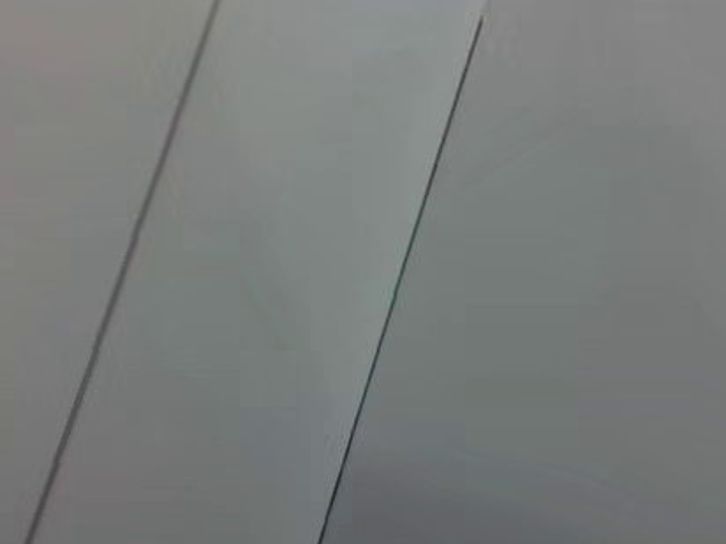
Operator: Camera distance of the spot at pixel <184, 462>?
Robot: approximately 694 millimeters
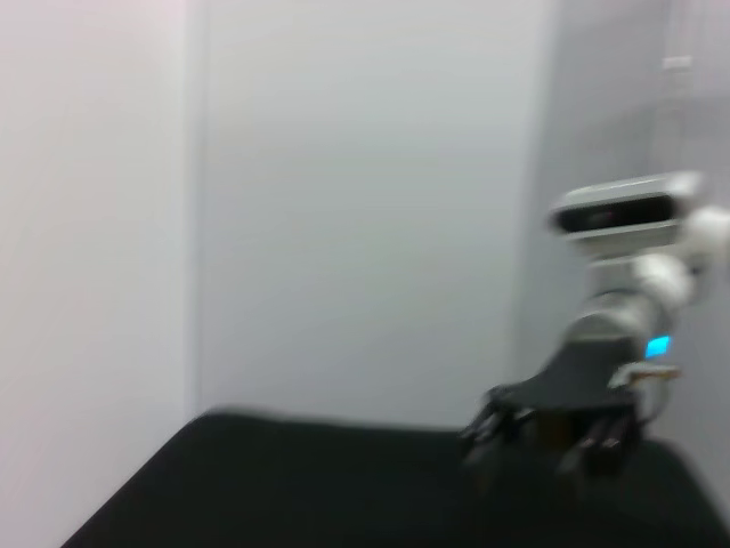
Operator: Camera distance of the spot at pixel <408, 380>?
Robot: approximately 872 millimeters
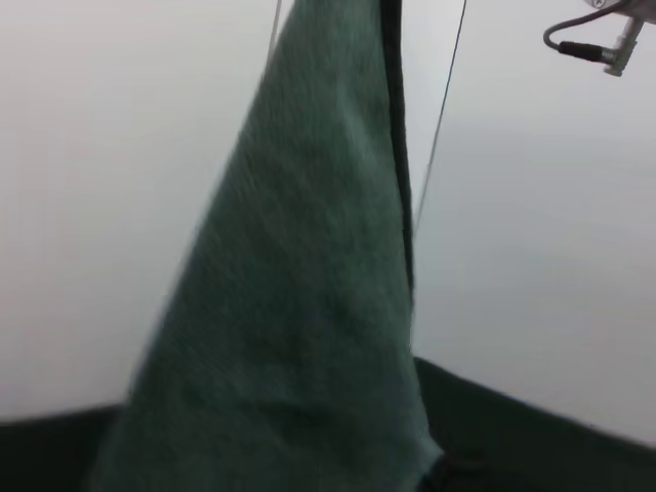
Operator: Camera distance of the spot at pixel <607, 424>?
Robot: approximately 780 millimeters
